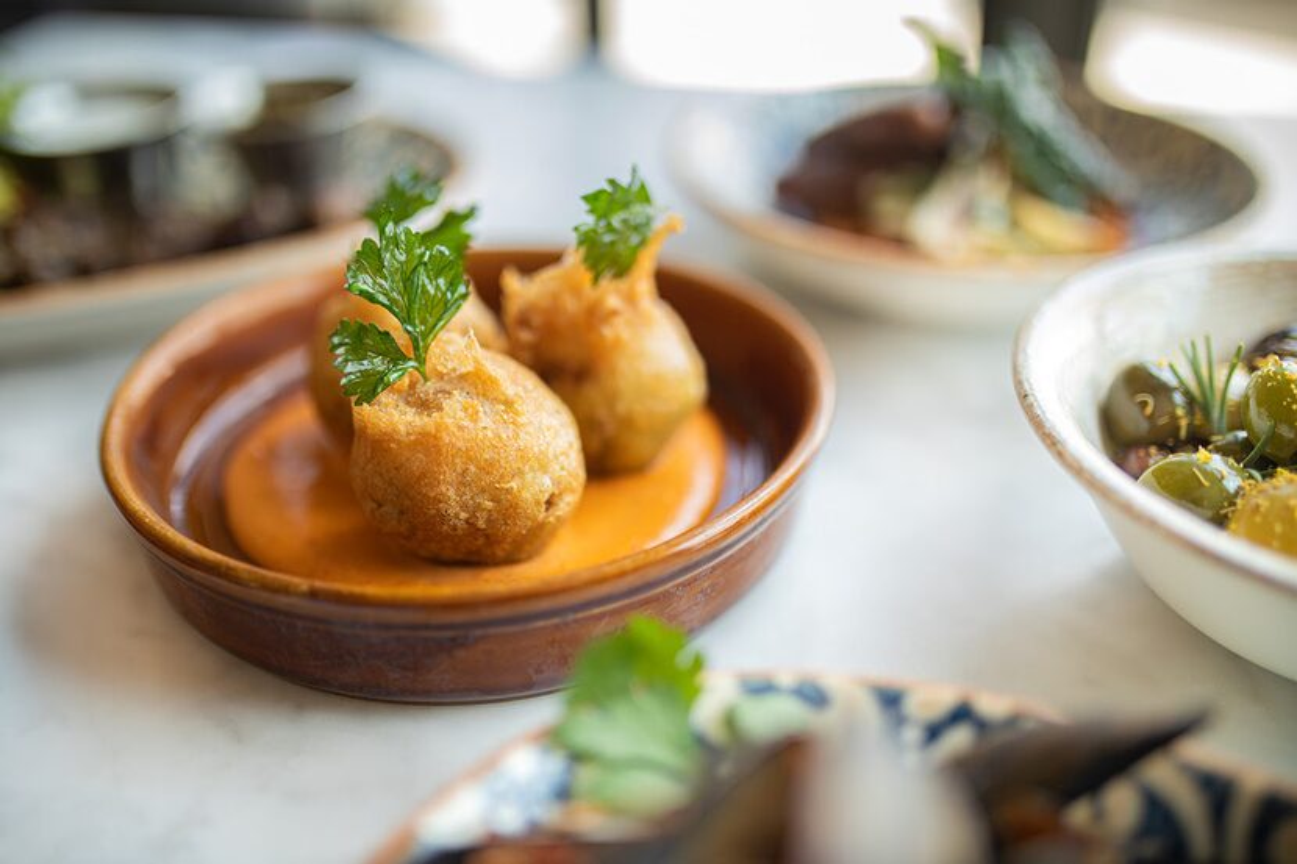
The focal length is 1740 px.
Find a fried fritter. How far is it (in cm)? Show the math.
Pixel: (607, 352)
Opposite edges: (553, 264), (663, 442)
Apparent size = sqrt((663 - 553)^2 + (442 - 264)^2) = 209 px
Real size: about 4.5 cm
Distance from the camera = focal length * real size / apparent size = 1740 * 4.5 / 209 = 37.5 cm
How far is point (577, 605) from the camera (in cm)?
31.6
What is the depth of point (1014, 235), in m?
0.516
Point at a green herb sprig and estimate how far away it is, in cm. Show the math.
Pixel: (400, 286)
Opposite edges: (366, 402), (435, 180)
Apparent size = sqrt((435 - 366)^2 + (402 - 180)^2) = 232 px
Real size: about 4.6 cm
Distance from the camera = focal length * real size / apparent size = 1740 * 4.6 / 232 = 34.5 cm
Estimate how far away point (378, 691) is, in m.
0.329
